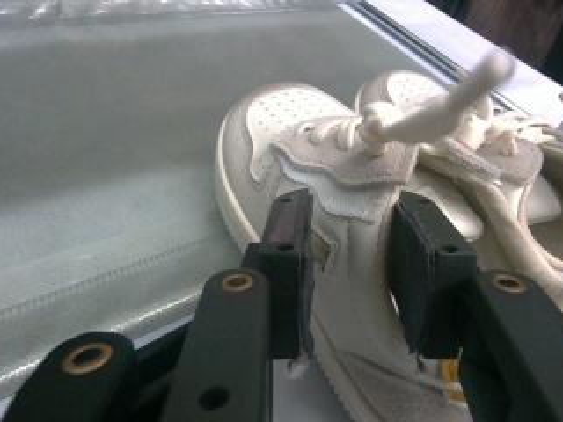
How far does the spot at pixel 315,23 sit from the spot at pixel 347,294 (millimeters)?
Answer:
311 millimetres
Say how far the spot at pixel 143,155 is from the spot at pixel 493,394. Answer in millimeters.
Answer:
183 millimetres
Distance from camera to the spot at pixel 315,23: does it exceed 160 millimetres? Answer yes or no.
Answer:
yes
Please tell me the depth of the spot at pixel 143,155 as seen from the camera. Answer in millimeters.
Answer:
198 millimetres
